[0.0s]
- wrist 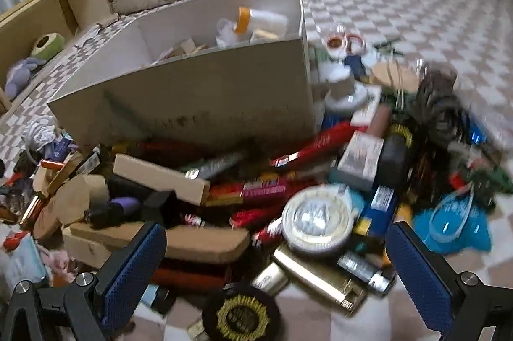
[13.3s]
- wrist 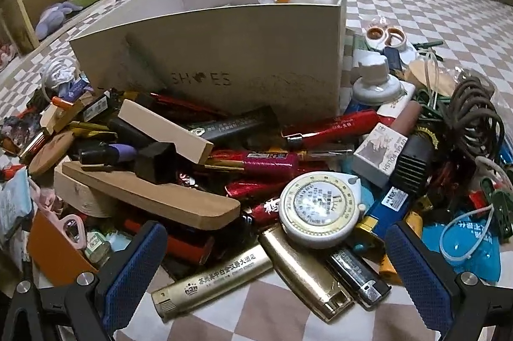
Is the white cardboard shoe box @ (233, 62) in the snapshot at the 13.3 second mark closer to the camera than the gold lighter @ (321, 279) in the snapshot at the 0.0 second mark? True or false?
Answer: false
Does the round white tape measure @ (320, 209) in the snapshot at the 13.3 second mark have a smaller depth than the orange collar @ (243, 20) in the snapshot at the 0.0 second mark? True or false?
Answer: true
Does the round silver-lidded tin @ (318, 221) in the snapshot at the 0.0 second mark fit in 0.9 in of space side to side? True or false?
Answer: false
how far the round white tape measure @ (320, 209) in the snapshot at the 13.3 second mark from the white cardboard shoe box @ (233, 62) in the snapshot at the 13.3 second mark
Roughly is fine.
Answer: 5 in
